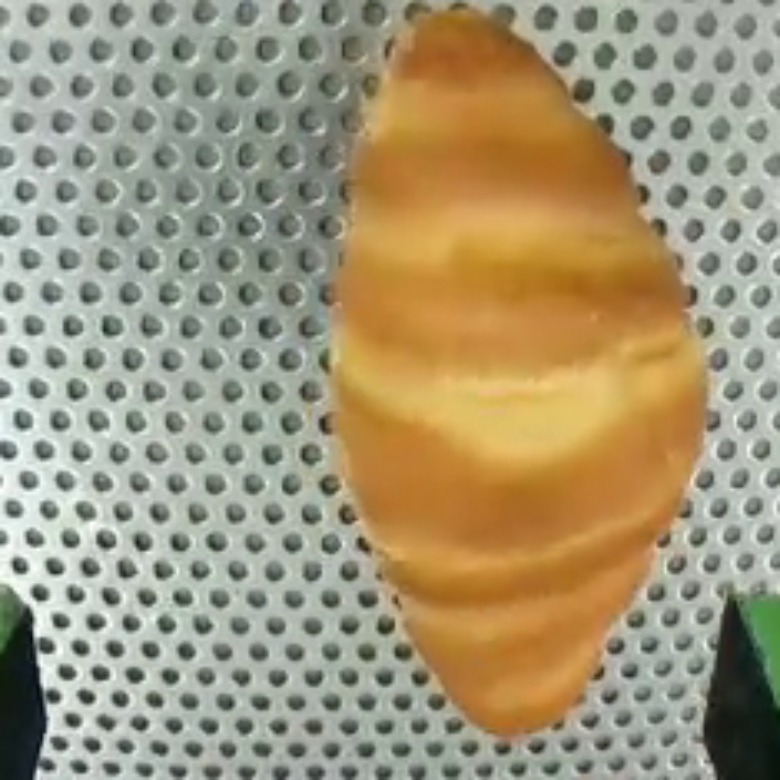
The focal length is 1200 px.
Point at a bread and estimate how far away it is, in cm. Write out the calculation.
Position in the image: (516, 340)
Edge pixels: (333, 373), (705, 373)
Apparent size = 705 − 333 = 372 px
Physical size ≈ 6.5 cm
Distance from the camera = focal length × physical size ÷ apparent size = 1200 × 6.5 ÷ 372 = 21.0 cm
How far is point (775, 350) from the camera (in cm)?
24.4
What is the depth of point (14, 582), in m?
0.254
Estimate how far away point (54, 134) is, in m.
0.229
